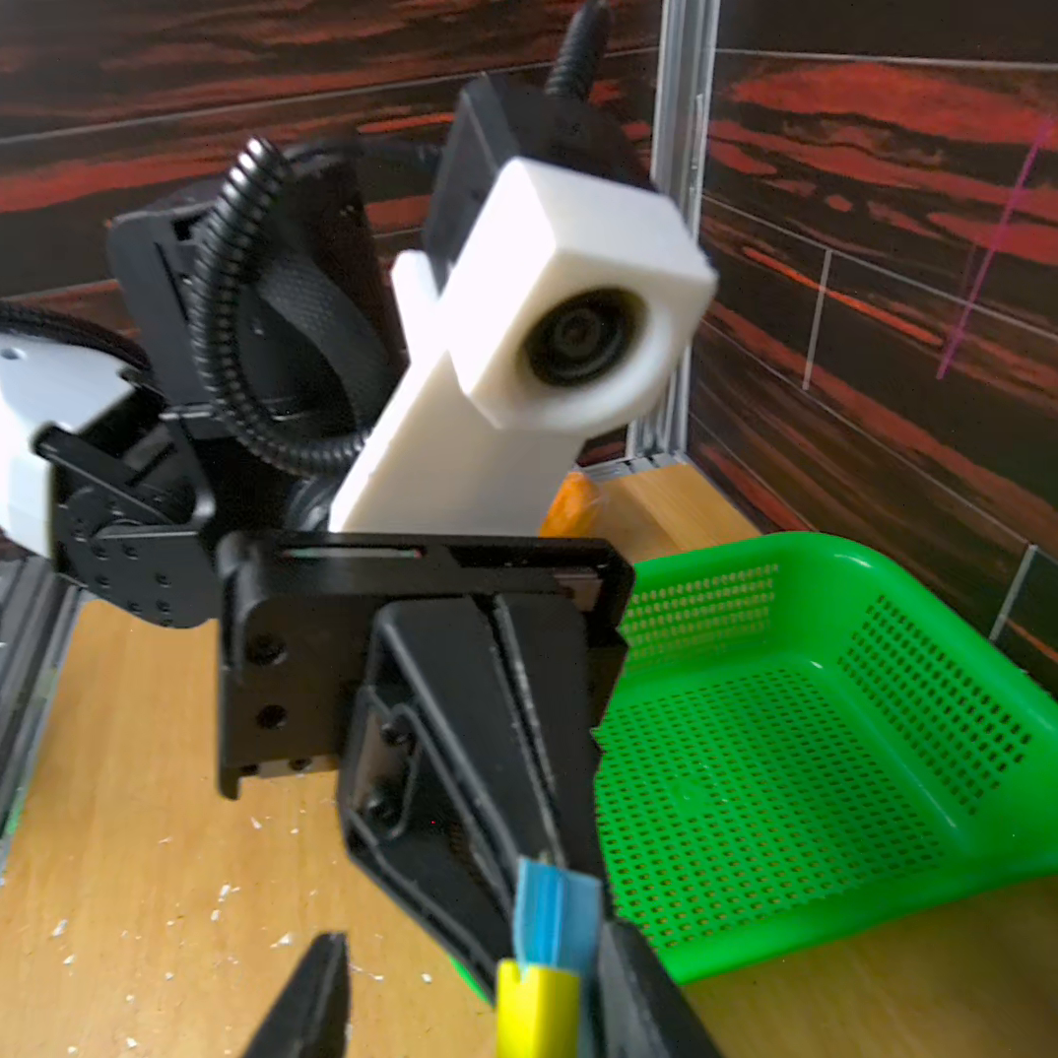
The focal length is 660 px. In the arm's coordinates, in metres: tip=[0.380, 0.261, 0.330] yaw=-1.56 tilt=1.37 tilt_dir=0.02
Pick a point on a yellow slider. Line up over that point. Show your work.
Yellow slider: pixel (539, 1027)
Where the gripper would land: below the picture
Gap right in the picture ≈ 0.010 m
Gap up in the picture ≈ -0.005 m, ignoring height (the point only appears above the landing spot because of the viewpoint)
Picture right, in the arm's axes = (cos(yaw), sin(yaw)) = (cos(-1.56), sin(-1.56)) = (0.011, -1.000)
Picture up, in the arm's axes = (-sin(yaw), cos(yaw)) = (1.000, 0.011)
Move = gap right × picture right + gap up × picture up = 0.010 × (0.011, -1.000) + (-0.005) × (1.000, 0.011) = (-0.005, -0.010) m
Goal = tip + move = (0.380, 0.261) + (-0.005, -0.010) = (0.375, 0.251) m
Length of the move = √((-0.005)² + (-0.010)²) = 0.011 m
Lined up before the move (within 0.02 m)? 0.011 < 0.02, so yes
